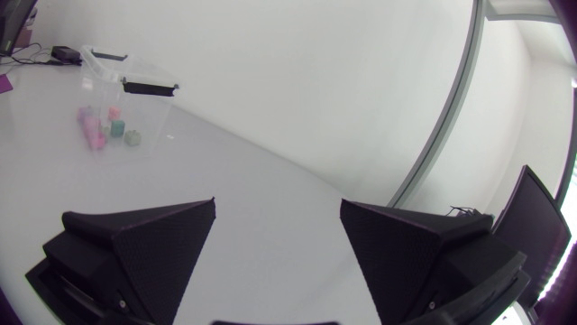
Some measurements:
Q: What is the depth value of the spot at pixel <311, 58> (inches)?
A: around 27.9 inches
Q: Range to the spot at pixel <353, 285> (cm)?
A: around 32.0 centimeters
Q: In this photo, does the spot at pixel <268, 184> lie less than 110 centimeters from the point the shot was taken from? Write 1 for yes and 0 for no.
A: 1
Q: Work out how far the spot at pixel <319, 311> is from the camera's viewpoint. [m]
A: around 0.240 meters
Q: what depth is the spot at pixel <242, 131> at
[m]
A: around 0.798 meters
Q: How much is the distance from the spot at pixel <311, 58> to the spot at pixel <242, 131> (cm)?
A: around 38.8 centimeters
